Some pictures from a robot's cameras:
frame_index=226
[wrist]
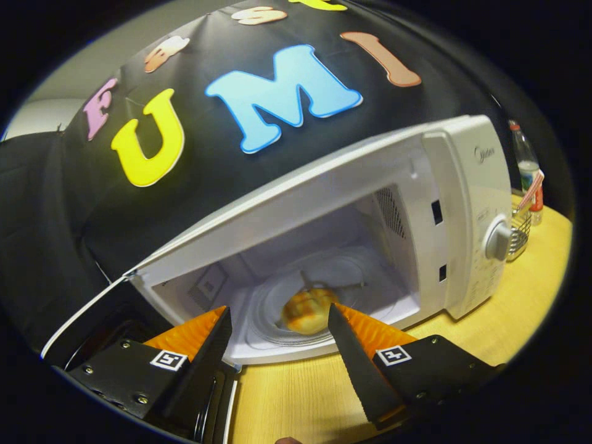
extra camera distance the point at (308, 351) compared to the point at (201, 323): 4 inches.
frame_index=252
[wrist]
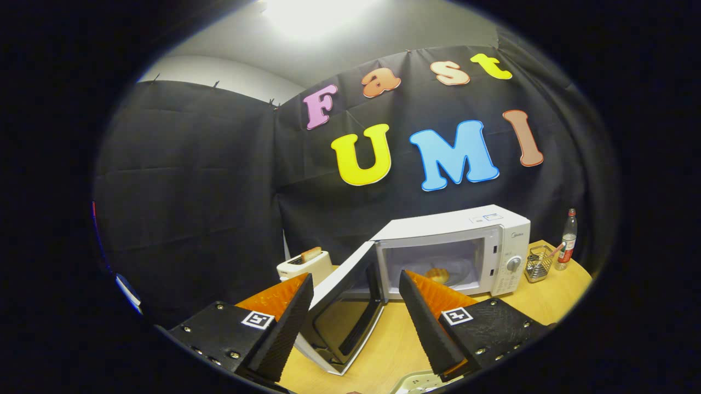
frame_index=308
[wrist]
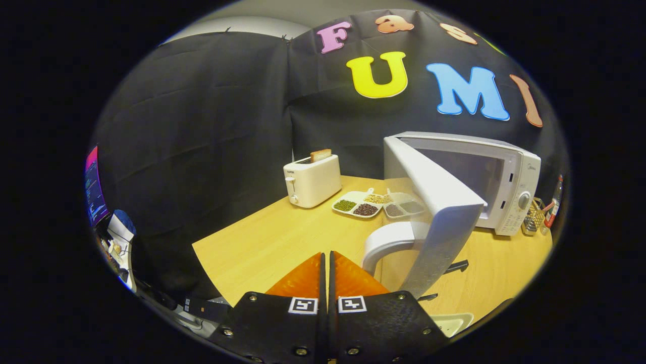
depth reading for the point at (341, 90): 28 inches.
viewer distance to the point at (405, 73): 20 inches.
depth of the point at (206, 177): 25 inches.
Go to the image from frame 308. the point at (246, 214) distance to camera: 33 inches.
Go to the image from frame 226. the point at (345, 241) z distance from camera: 15 inches.
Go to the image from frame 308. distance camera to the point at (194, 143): 21 inches.
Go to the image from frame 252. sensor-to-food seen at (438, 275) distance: 18 inches.
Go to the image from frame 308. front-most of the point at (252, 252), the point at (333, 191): The point at (252, 252).
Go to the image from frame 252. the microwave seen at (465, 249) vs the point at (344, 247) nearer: The microwave seen at (465, 249).
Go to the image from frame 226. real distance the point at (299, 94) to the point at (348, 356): 21 inches.
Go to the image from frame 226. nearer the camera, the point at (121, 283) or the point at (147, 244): The point at (121, 283).
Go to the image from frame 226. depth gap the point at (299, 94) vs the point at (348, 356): 12 inches.
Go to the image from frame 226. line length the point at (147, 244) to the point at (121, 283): 20 inches.
